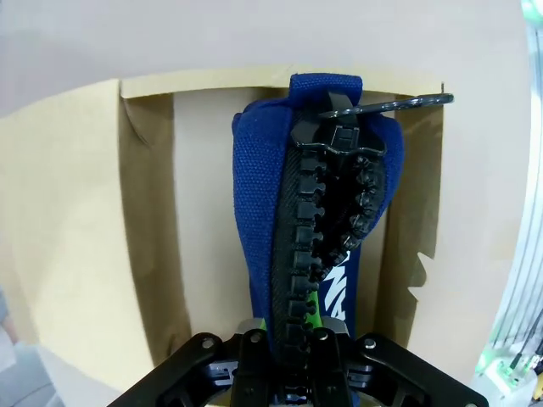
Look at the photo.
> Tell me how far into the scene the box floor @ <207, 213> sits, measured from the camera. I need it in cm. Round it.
26
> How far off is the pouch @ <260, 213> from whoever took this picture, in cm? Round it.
10
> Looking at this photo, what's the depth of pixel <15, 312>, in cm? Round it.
24
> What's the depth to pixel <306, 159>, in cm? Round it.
10
